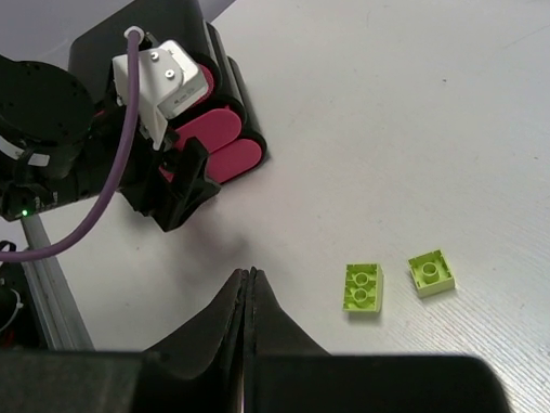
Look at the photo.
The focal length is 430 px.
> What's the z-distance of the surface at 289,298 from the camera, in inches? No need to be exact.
It's 17 in away.
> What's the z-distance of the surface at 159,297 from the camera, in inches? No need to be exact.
It's 20 in away.
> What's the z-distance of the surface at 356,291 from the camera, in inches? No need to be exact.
It's 15 in away.
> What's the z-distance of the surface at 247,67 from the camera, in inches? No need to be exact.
It's 28 in away.
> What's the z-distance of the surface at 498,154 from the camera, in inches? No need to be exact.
It's 17 in away.
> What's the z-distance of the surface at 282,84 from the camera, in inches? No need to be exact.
It's 25 in away.
